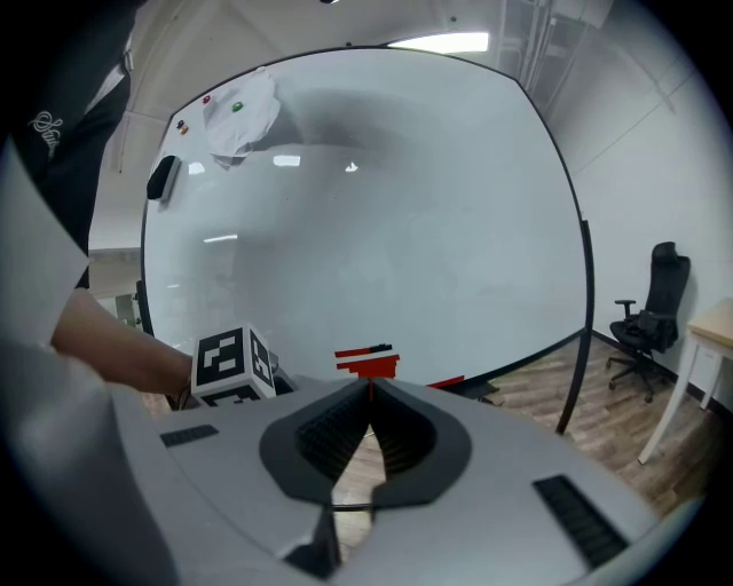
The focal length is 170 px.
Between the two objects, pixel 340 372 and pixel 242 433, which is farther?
pixel 340 372

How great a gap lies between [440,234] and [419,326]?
15.7cm

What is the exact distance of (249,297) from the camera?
10.17 inches

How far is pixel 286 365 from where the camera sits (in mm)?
268

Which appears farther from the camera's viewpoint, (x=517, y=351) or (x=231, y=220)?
(x=517, y=351)

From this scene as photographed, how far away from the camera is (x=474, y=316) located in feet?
0.902

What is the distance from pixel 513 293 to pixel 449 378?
204 mm

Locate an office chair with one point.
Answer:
(651, 321)

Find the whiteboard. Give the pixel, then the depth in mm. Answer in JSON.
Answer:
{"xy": [368, 206], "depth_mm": 258}

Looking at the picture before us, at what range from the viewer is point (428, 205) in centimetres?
26.2

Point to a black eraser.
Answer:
(162, 176)

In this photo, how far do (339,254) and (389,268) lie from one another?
0.081 meters

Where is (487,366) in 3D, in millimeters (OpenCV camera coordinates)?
(229, 146, 282)

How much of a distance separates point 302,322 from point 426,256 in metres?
0.225

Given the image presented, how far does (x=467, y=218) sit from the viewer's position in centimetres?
26.5

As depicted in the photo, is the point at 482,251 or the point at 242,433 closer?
the point at 242,433

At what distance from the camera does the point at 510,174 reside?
10.38 inches

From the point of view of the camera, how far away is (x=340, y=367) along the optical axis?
0.271 meters

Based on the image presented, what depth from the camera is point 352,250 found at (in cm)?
26.1

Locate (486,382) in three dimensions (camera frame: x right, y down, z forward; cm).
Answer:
(22.6, 17.7, 27.4)
